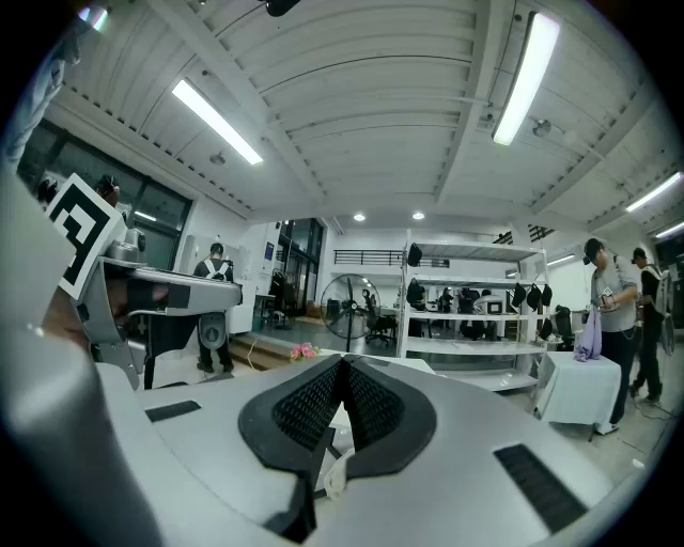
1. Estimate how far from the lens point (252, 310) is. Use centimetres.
297.8 centimetres.
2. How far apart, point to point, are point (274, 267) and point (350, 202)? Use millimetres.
2858 millimetres.
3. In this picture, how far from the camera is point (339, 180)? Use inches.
88.8 inches.
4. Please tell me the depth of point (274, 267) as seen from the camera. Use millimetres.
4343 millimetres.
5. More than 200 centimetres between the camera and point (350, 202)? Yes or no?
Yes.
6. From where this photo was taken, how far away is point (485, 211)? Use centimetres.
203.9 centimetres.
